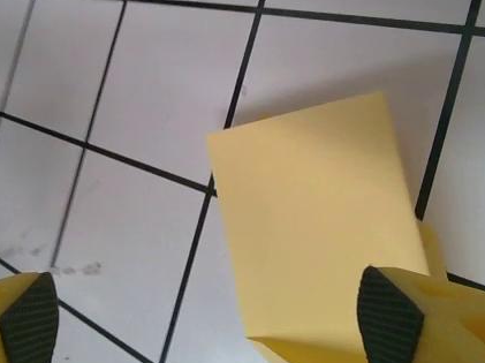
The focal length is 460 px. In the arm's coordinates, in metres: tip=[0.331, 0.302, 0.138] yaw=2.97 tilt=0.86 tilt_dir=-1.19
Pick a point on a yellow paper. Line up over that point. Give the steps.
Yellow paper: pixel (315, 212)
Spot straight below the gripper: (348, 263)
Error right in the image ≈ -0.011 m
Error up in the image ≈ 0.020 m
Image right, in the arm's axes = (cos(yaw), sin(yaw)) = (cos(2.97), sin(2.97)) = (-0.985, 0.171)
Image up, in the arm's axes = (-sin(yaw), cos(yaw)) = (-0.171, -0.985)
Move = error right × image right + error up × image up = -0.011 × (-0.985, 0.171) + 0.020 × (-0.171, -0.985) = (0.007, -0.022) m
New position = tip + move = (0.331, 0.302) + (0.007, -0.022) = (0.338, 0.280) m
Distance to move = √(0.007² + (-0.022)²) = 0.023 m
Lined up to begin with (within 0.02 m)? 0.023 ≥ 0.02, so no
